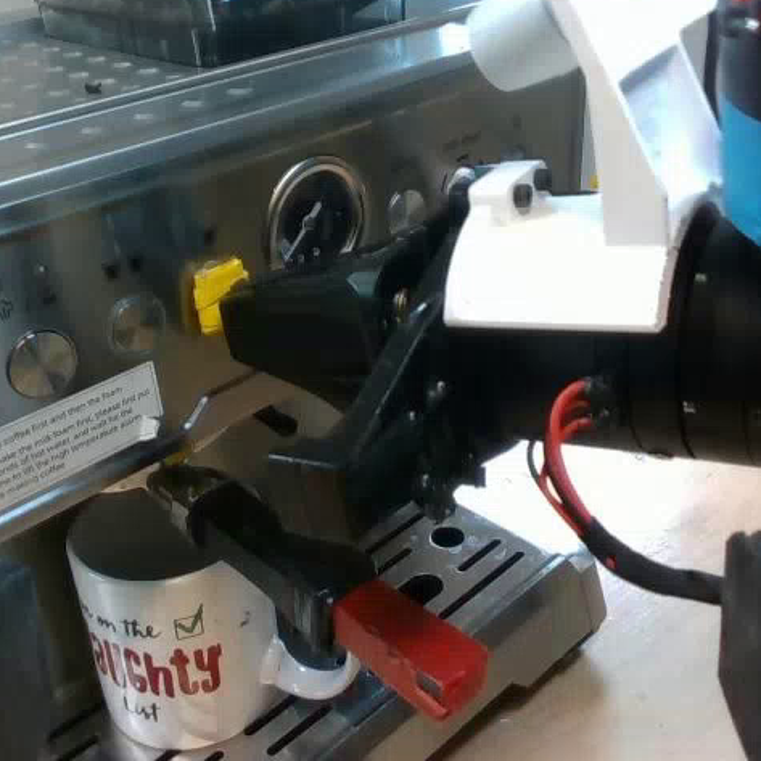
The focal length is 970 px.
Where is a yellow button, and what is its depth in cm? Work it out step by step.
Location: (214, 292)
Edges: (198, 325), (228, 259)
Size in the image = √((228 - 198)² + (325 - 259)²) = 72 px
Physical size ≈ 2.2 cm
Distance = focal length × physical size / size in the image = 970 × 2.2 / 72 = 29.6 cm
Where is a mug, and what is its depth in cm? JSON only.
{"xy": [161, 652], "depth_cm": 39.6}
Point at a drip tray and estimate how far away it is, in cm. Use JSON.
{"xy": [514, 571], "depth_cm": 50.8}
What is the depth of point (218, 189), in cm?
29.3
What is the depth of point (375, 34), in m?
0.350
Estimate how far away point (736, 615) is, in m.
0.114
